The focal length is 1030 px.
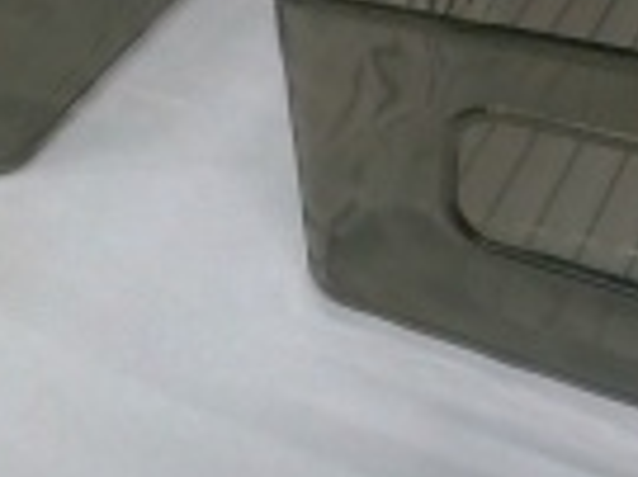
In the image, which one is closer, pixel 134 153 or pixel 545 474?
pixel 545 474

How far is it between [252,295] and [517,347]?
5.8cm

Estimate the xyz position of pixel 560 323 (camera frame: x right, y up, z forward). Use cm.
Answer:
(4.2, -1.5, 19.0)

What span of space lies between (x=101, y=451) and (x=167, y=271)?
0.05 metres

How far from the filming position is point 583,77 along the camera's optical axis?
15.1cm

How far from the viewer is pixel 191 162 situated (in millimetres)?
257

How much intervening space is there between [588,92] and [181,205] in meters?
0.12

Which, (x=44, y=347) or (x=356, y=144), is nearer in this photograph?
(x=356, y=144)

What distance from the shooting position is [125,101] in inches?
10.91

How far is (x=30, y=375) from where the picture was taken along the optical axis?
21.4cm

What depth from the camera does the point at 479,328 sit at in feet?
0.66

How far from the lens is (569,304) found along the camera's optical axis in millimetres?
186

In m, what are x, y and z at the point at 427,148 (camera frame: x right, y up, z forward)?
(0.017, 0.015, 0.175)

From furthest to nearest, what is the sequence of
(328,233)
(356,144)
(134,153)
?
(134,153), (328,233), (356,144)

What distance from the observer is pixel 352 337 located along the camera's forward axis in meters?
0.21

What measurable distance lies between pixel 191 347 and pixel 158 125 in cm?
7.6

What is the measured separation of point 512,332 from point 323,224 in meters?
0.04

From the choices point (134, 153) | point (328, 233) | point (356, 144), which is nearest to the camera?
point (356, 144)

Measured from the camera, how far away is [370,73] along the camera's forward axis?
169mm

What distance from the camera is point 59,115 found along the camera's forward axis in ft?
0.88

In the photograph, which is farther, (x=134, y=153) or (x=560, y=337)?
(x=134, y=153)

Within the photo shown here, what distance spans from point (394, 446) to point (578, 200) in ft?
0.23

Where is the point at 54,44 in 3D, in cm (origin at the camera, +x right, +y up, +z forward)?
(-6.8, 5.0, 25.9)
